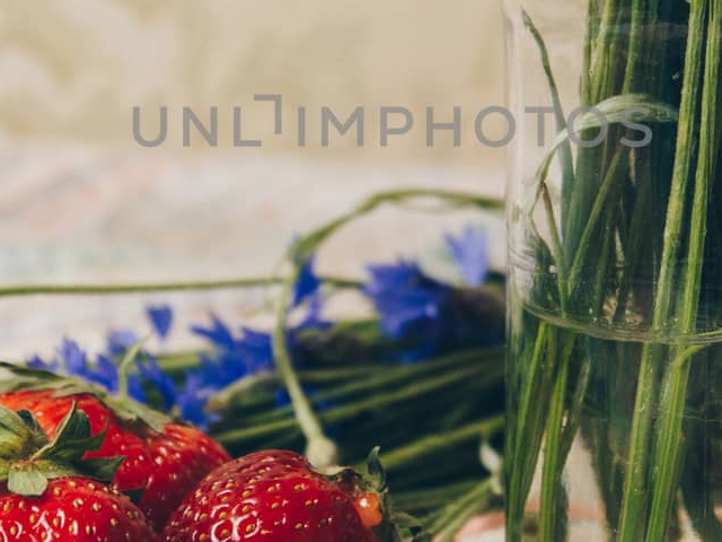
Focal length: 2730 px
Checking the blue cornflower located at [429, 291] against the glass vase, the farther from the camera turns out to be the blue cornflower.
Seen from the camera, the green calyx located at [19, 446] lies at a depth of 37.9 cm.
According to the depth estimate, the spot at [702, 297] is 38.7 cm from the camera.
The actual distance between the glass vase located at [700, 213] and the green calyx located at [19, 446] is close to 10.0 cm.
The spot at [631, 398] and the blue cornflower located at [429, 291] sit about 11.2 cm from each other.
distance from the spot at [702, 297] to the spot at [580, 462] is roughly 3.1 cm
